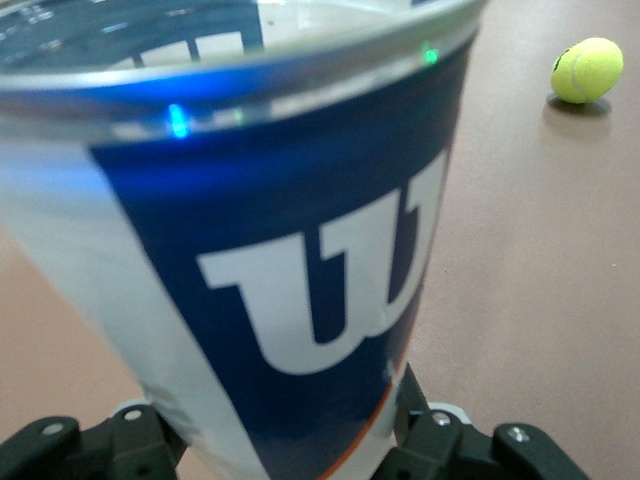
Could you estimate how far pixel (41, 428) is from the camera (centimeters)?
about 10.1 cm
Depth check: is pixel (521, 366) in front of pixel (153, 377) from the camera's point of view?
no
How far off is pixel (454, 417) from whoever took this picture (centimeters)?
about 11.1 cm
